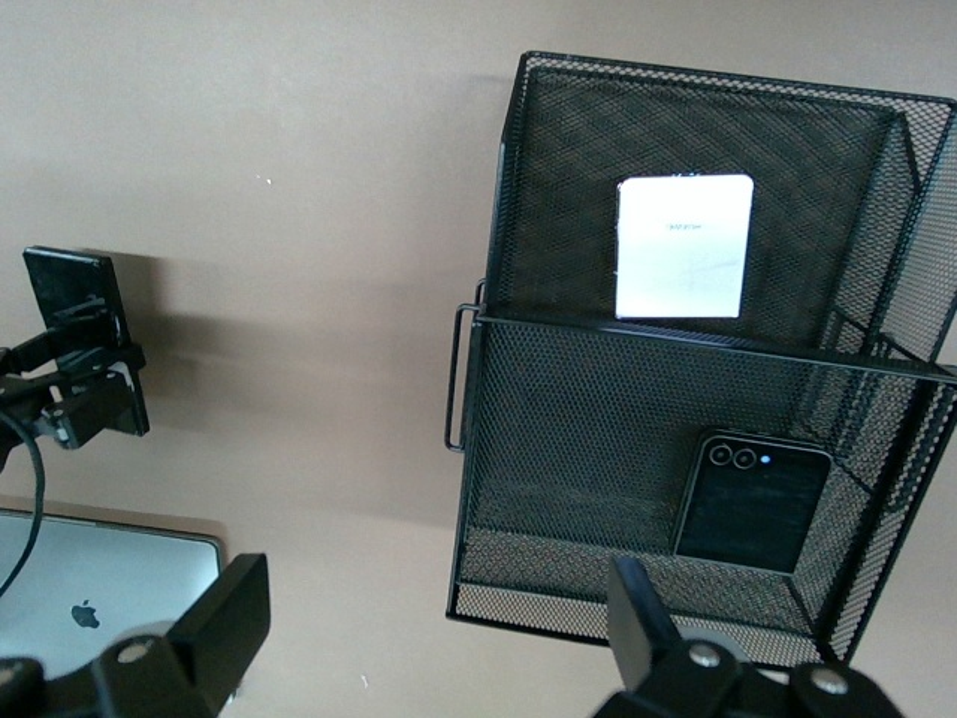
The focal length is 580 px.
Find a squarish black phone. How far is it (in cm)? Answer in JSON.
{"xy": [746, 501], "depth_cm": 33.3}
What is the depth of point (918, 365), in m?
0.301
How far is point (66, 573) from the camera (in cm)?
58.0
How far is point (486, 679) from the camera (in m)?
0.580
